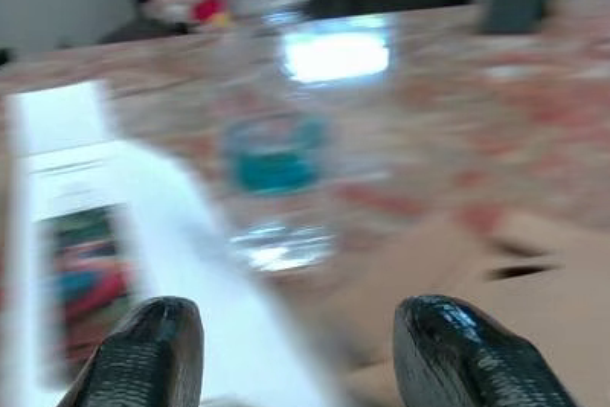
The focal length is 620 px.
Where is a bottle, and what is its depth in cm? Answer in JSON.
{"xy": [273, 133], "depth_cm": 27.5}
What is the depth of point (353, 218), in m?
0.346
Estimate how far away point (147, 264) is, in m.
0.260
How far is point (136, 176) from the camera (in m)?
0.345
